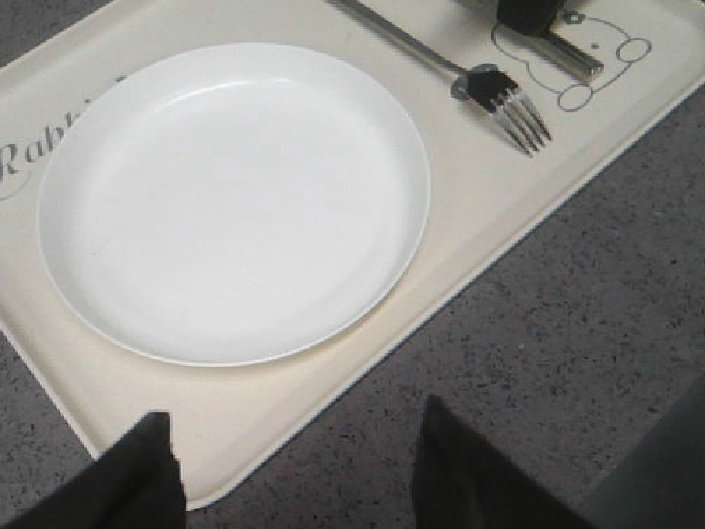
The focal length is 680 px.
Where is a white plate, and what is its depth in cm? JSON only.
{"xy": [236, 198], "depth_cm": 33.9}
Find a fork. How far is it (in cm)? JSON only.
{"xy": [485, 84], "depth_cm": 34.4}
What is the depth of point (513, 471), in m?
0.09
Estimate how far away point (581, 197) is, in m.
0.33
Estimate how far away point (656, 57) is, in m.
0.36
